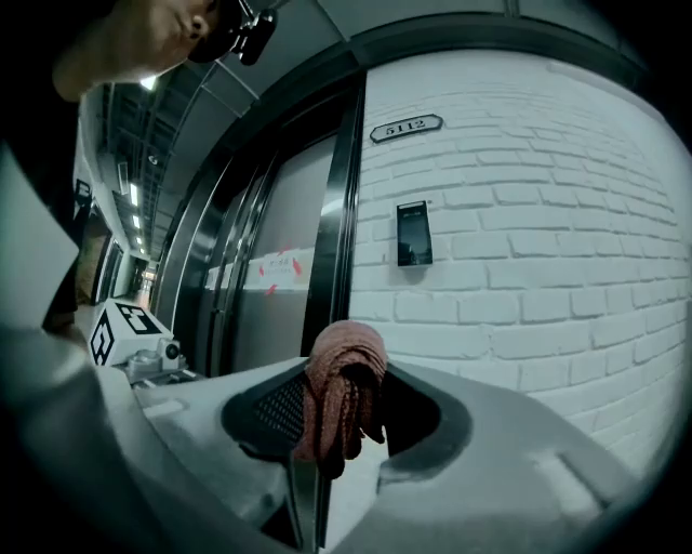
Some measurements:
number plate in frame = Yes
